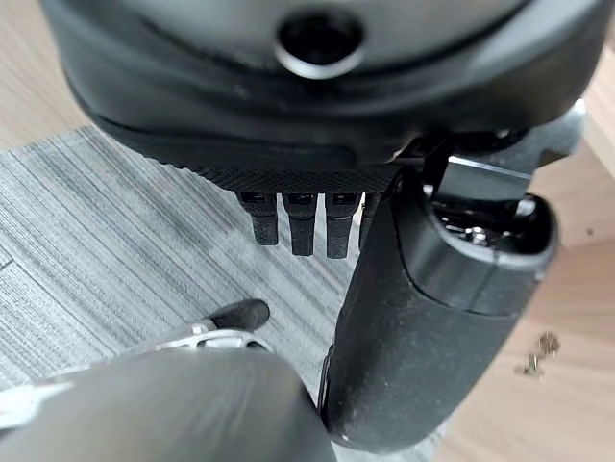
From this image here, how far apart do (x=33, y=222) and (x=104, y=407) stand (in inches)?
22.23

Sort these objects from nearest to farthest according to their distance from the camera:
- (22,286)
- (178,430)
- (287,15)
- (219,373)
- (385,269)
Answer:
(287,15) < (385,269) < (178,430) < (219,373) < (22,286)

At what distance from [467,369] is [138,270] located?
1.925 ft

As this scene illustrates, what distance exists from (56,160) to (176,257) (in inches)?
10.59

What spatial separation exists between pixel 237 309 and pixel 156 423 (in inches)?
18.08

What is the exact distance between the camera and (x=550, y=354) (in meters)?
0.495

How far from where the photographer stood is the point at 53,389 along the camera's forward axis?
14.1 cm

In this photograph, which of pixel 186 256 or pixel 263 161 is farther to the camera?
pixel 186 256

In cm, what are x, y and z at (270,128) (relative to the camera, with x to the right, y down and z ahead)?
(-0.9, -2.1, 5.4)

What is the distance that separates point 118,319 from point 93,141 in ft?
1.071

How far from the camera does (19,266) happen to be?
1.598 ft

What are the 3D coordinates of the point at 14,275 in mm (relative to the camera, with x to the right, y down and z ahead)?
(-517, 55, 483)

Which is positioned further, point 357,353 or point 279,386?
point 279,386

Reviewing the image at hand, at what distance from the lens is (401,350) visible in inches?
2.63

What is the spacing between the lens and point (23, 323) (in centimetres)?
47.9

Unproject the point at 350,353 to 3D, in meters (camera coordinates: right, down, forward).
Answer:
(0.008, 0.030, 0.080)

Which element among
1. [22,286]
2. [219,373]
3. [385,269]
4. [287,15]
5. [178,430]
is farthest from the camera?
[22,286]

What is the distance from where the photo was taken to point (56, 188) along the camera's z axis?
0.511m

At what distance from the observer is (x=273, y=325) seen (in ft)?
1.883

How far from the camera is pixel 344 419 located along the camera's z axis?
8.9cm

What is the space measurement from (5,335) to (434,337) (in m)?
0.696

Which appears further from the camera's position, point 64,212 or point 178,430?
point 64,212

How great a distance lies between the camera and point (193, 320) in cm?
54.0
